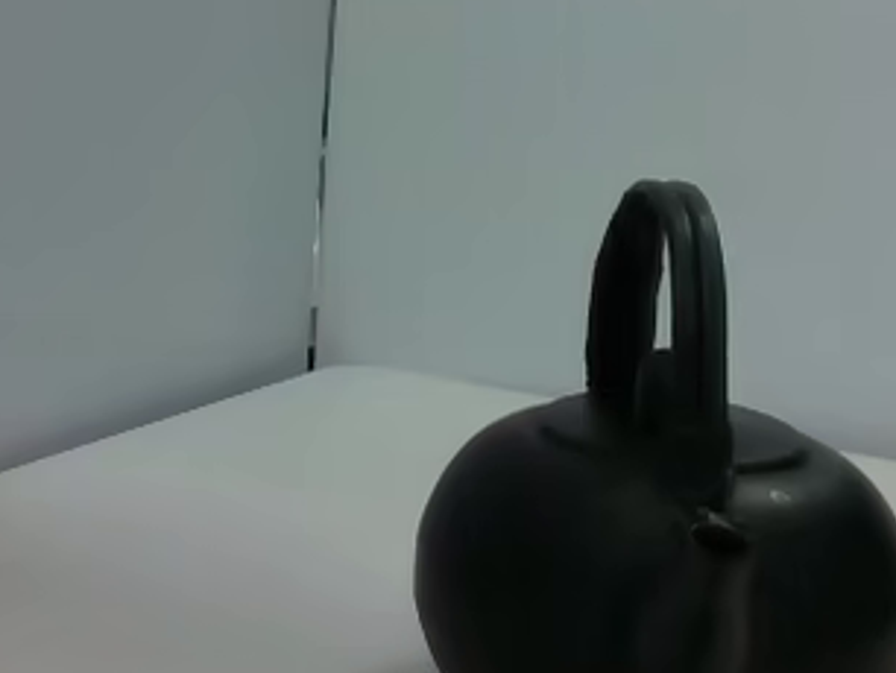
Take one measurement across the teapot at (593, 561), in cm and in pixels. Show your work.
Real size ≈ 11.6 cm
Endpoints: (434, 656), (807, 436)
Size in pixels = √((807 − 434)² + (656 − 436)²) = 433 px
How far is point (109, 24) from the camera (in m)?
0.774
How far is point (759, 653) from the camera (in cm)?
43.0
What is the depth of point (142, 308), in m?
0.817
